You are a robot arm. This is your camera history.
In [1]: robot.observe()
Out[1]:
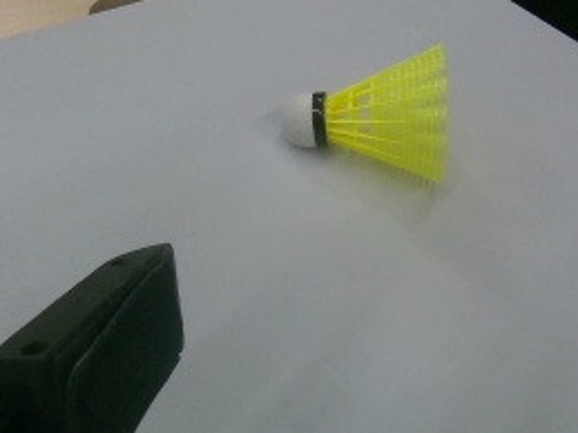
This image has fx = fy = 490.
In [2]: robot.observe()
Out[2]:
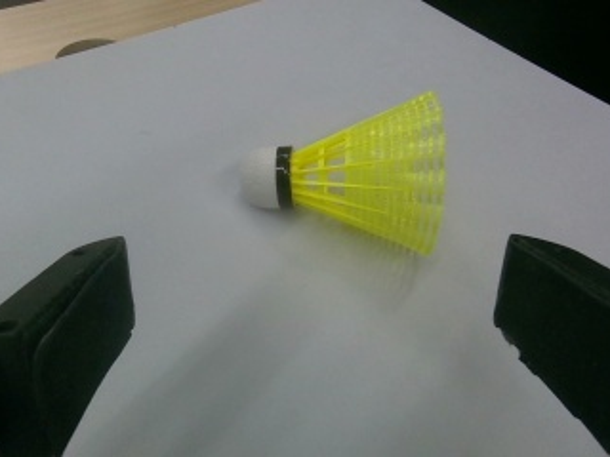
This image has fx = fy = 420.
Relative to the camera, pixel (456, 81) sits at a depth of 28.5 centimetres.
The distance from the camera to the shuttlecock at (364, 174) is 16.2 centimetres.
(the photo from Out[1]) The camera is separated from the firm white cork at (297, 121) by 23.7 centimetres.
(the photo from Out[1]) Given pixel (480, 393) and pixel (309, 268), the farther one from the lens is pixel (309, 268).
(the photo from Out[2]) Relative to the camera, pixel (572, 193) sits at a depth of 23.7 centimetres.
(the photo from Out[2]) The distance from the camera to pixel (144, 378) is 13.4 centimetres.
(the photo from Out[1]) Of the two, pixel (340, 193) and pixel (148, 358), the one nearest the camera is pixel (148, 358).
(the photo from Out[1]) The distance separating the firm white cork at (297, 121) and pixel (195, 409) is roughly 13.6 centimetres.
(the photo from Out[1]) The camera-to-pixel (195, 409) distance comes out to 17.0 centimetres.
